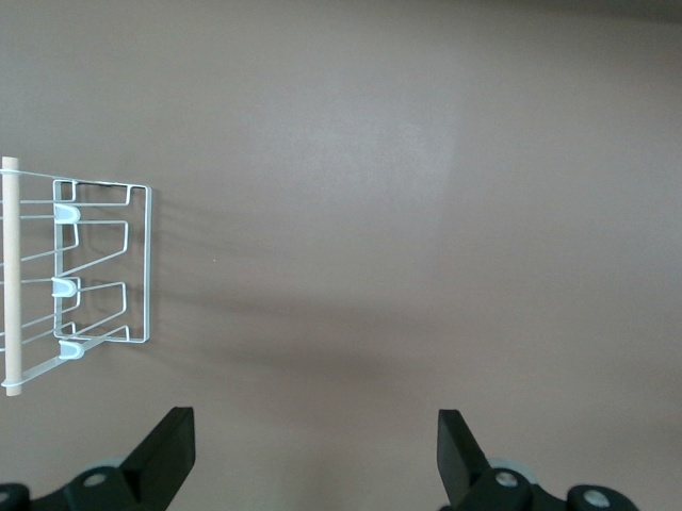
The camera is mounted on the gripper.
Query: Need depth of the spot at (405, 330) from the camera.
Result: 23.8 inches
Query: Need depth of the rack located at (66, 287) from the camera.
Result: 17.4 inches
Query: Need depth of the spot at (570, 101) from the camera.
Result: 22.2 inches
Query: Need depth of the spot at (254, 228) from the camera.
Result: 23.1 inches
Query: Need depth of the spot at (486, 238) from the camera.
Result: 23.2 inches
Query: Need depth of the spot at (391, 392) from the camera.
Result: 24.3 inches
